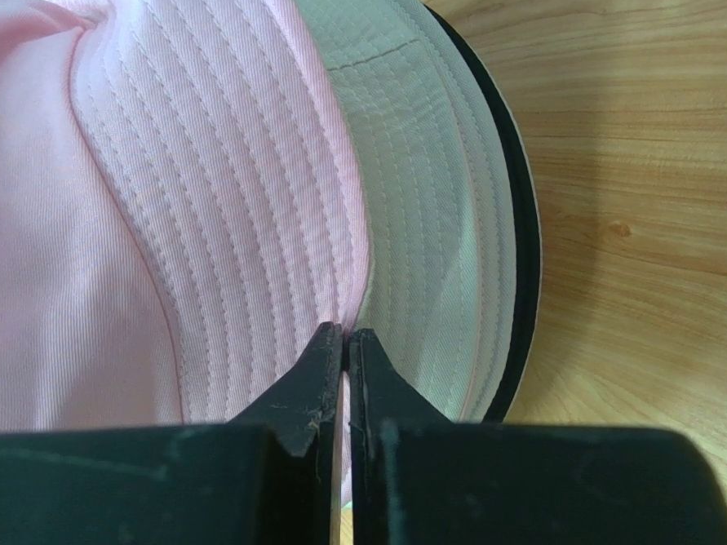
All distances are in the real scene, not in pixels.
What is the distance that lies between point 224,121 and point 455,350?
9.6cm

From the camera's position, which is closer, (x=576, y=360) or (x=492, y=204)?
(x=492, y=204)

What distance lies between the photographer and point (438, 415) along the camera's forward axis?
0.280 feet

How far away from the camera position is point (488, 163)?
16.8 centimetres

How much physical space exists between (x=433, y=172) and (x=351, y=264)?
41mm

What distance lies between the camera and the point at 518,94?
26.3 centimetres

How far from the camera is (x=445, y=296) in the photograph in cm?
16.2

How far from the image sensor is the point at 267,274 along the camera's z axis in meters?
0.152

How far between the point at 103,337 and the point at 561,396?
0.609 ft

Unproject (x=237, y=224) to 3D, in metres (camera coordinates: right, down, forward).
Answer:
(-0.036, -0.014, 0.149)

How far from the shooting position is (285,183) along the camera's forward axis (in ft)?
0.477

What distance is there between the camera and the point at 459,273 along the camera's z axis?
0.536 feet

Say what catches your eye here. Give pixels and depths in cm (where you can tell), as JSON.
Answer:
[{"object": "black hat", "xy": [529, 254]}, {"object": "beige hat", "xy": [425, 204], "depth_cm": 16.1}]

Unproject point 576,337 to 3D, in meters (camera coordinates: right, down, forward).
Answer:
(0.092, 0.028, 0.228)

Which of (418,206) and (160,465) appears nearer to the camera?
(160,465)

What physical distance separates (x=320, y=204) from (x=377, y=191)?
21 mm

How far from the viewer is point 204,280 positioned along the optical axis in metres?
0.154
